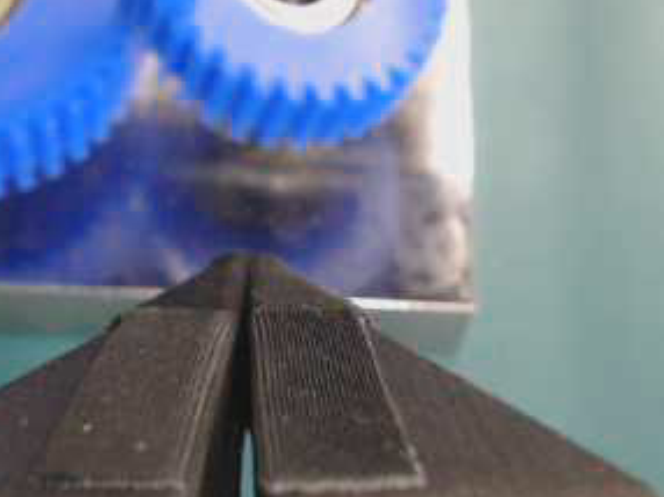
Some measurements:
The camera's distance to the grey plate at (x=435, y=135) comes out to 32.7 cm.
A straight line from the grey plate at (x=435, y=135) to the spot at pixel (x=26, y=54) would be 9.4 cm long.
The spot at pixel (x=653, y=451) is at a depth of 32.0 cm.
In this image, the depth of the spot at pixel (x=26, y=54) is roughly 28.2 cm.
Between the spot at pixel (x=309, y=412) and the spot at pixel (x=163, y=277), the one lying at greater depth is the spot at pixel (x=163, y=277).
